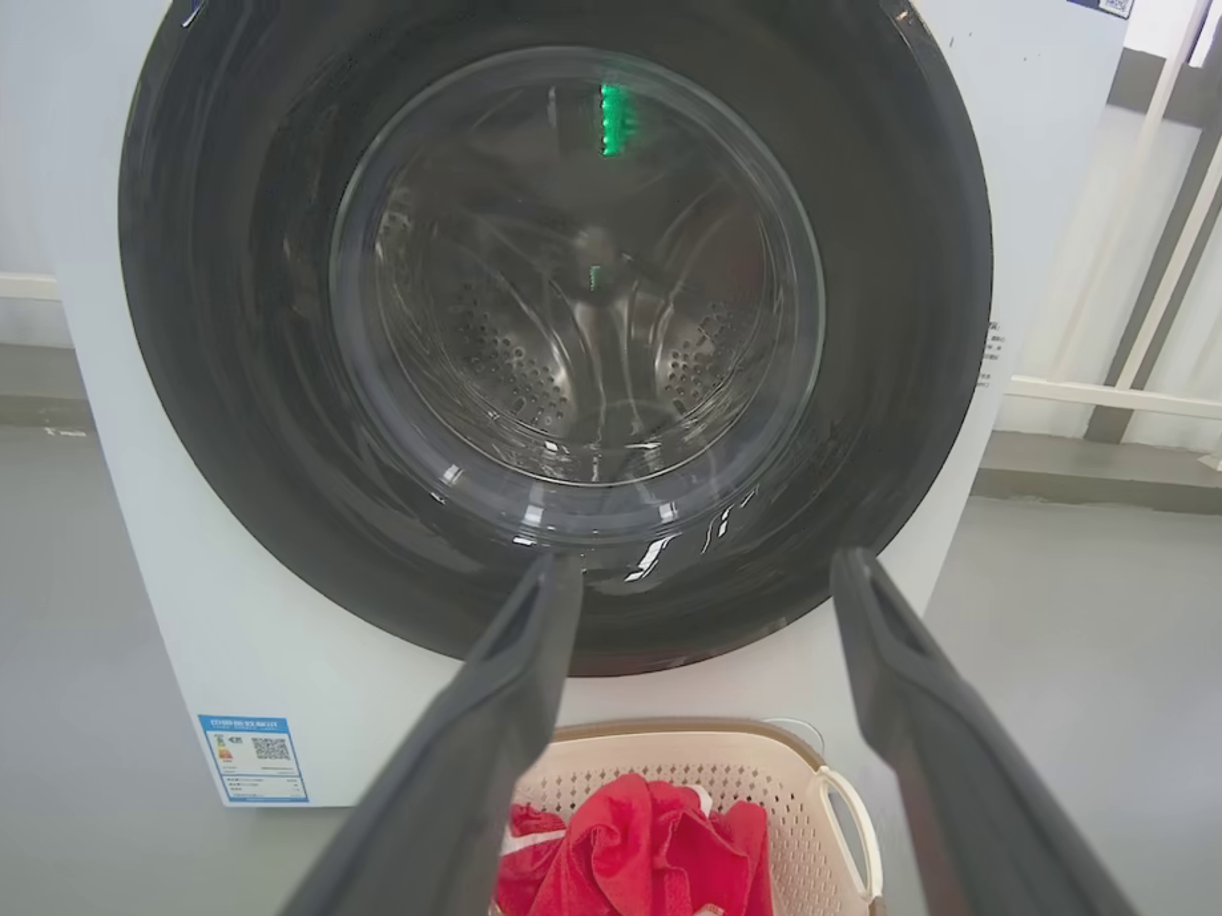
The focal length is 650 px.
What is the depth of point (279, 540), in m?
0.38
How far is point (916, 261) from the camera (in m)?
0.36
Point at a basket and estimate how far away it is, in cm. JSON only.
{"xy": [742, 759], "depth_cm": 53.3}
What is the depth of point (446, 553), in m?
0.42
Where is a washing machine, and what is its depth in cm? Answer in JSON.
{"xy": [548, 274], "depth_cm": 40.1}
